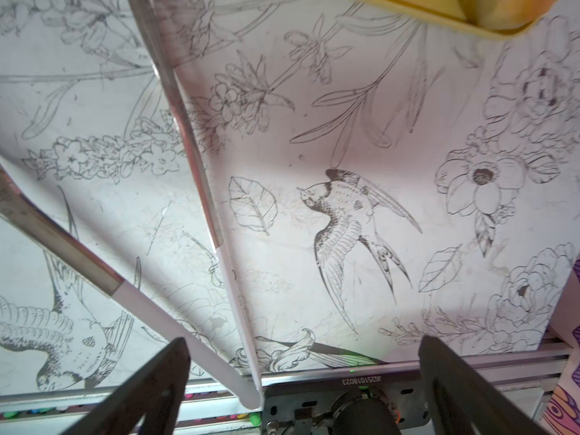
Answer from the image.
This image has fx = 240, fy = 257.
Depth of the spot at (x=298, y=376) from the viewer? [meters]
0.25
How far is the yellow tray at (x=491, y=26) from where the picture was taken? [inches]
6
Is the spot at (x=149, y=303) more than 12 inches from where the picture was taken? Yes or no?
No
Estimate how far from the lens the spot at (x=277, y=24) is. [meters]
0.16
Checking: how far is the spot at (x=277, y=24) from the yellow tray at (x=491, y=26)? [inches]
6
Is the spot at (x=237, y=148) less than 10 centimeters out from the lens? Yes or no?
No
